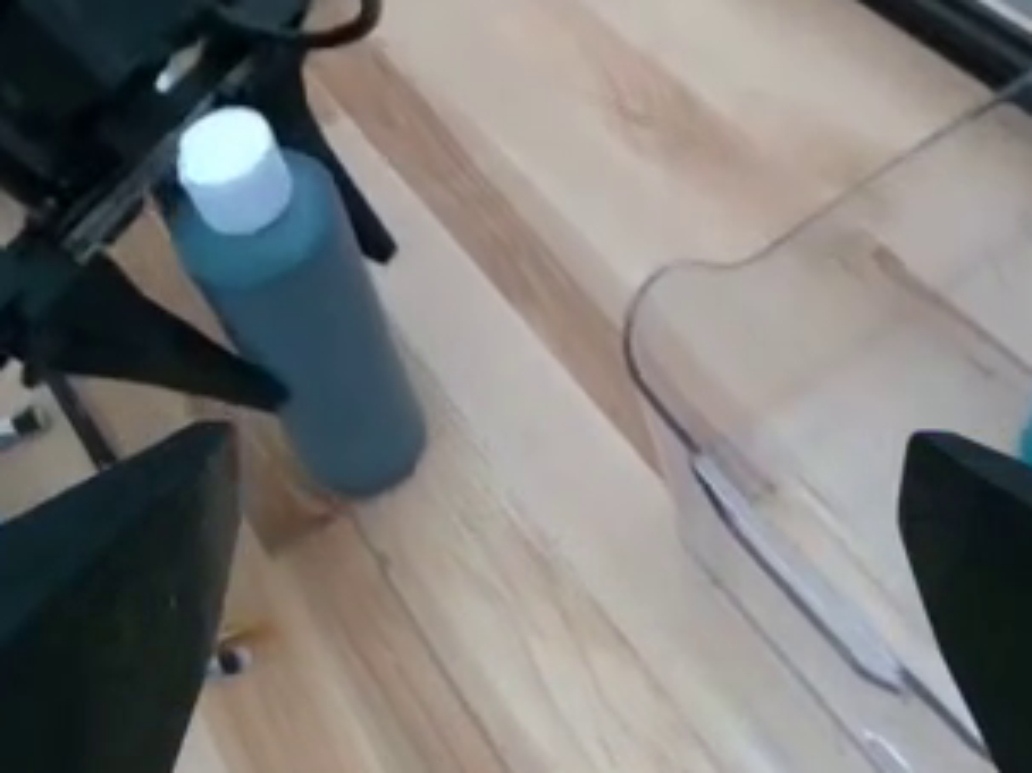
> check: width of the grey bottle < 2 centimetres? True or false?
false
